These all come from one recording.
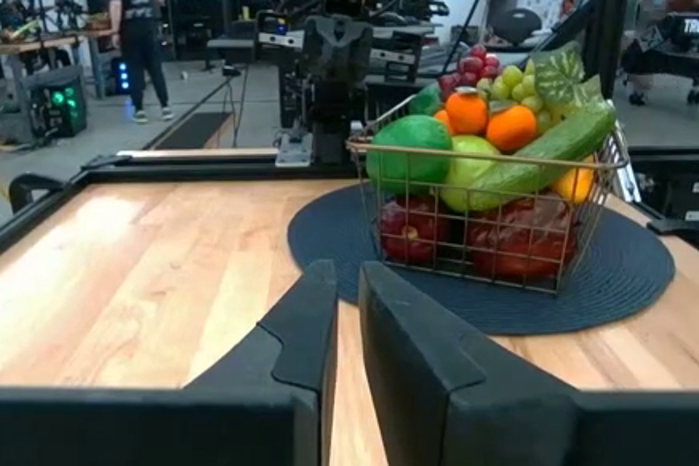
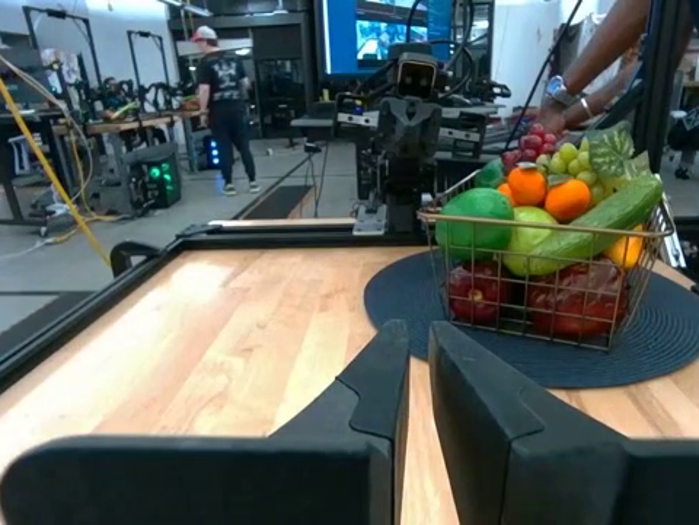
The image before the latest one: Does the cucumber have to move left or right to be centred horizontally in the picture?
Left
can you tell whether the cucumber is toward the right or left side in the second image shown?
Right
